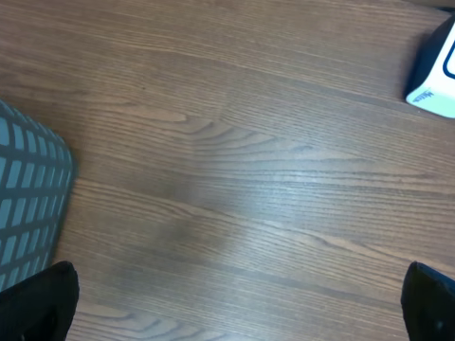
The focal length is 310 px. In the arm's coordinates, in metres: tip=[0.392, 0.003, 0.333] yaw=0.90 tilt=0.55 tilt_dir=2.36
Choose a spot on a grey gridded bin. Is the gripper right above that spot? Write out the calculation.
Grey gridded bin: at (3, 165)
Going straight down, the gripper lands at: (218, 216)
Error right in the image ~ -0.176 m
Error up in the image ~ 0.050 m
Image right, in the arm's axes = (cos(yaw), sin(yaw)) = (cos(0.90), sin(0.90)) = (0.622, 0.783)
Image up, in the arm's axes = (-sin(yaw), cos(yaw)) = (-0.783, 0.622)
Move = error right * image right + error up * image up = -0.176 * (0.622, 0.783) + 0.050 * (-0.783, 0.622) = (-0.149, -0.107) m
New position = tip + move = (0.392, 0.003) + (-0.149, -0.107) = (0.243, -0.104) m
Distance to move = sqrt((-0.149)**2 + (-0.107)**2) = 0.183 m
Lined up (within 0.02 m)? 0.183 >= 0.02, so no
